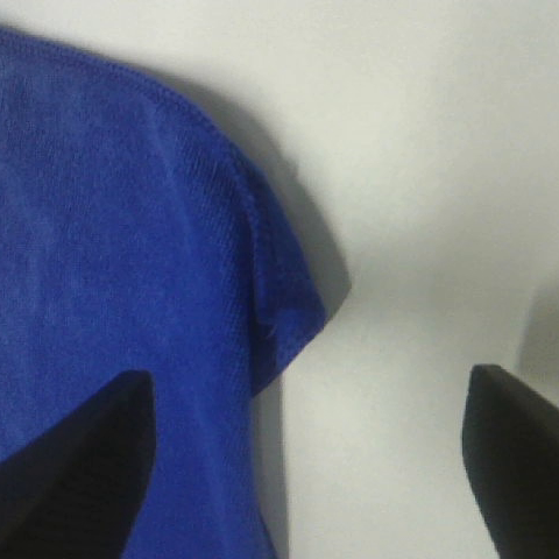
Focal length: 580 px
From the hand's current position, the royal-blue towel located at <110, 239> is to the left.
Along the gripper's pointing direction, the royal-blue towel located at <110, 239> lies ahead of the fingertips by 81 mm.
